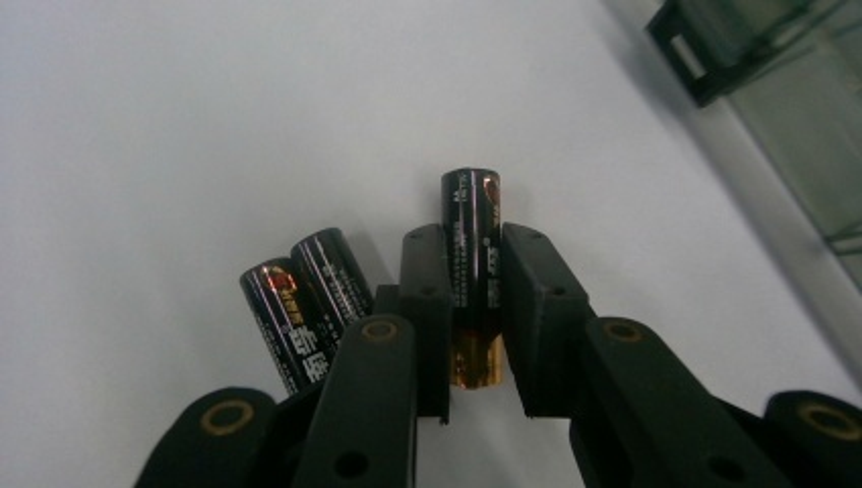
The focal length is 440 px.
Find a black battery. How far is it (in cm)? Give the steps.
Pixel: (322, 255)
Opposite edges: (313, 296), (360, 272)
Apparent size = sqrt((360 - 313)^2 + (296 - 272)^2) = 53 px
True size ≈ 1.2 cm
Distance from the camera = focal length * true size / apparent size = 440 * 1.2 / 53 = 10.0 cm
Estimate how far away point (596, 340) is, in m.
0.067
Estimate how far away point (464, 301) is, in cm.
8.8
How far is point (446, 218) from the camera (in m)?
0.092
